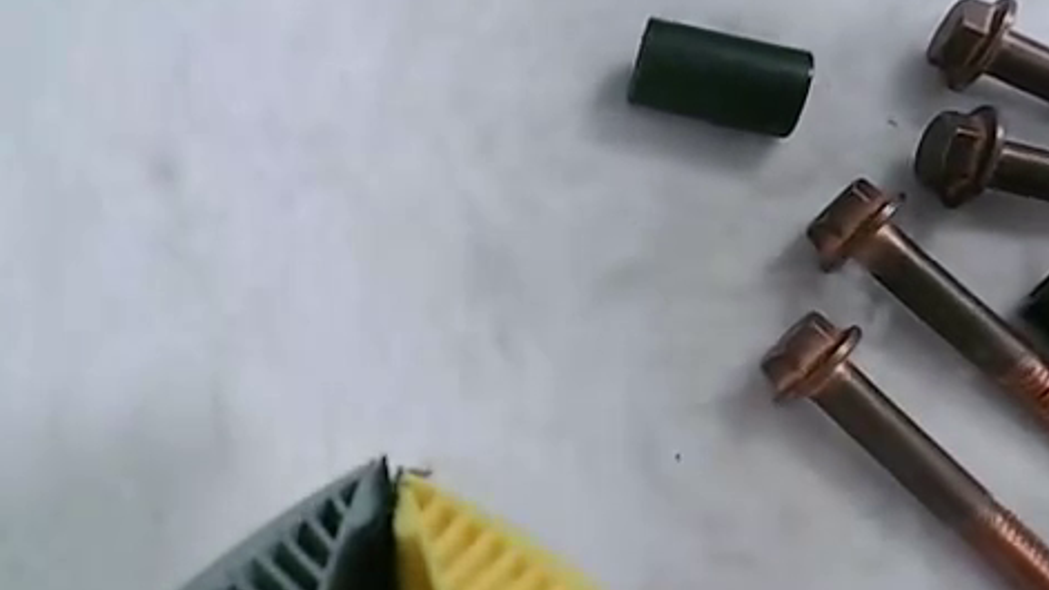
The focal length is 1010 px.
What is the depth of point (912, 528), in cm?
17.4
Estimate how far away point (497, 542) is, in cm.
11.7
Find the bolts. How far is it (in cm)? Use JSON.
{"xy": [927, 457], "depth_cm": 16.7}
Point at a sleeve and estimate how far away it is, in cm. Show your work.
Position in the image: (722, 76)
Edge pixels: (636, 60), (805, 98)
Apparent size = sqrt((805 - 636)^2 + (98 - 60)^2) = 173 px
Actual size ≈ 3.1 cm
Depth = focal length * actual size / apparent size = 1010 * 3.1 / 173 = 18.1 cm
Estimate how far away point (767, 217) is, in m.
0.189
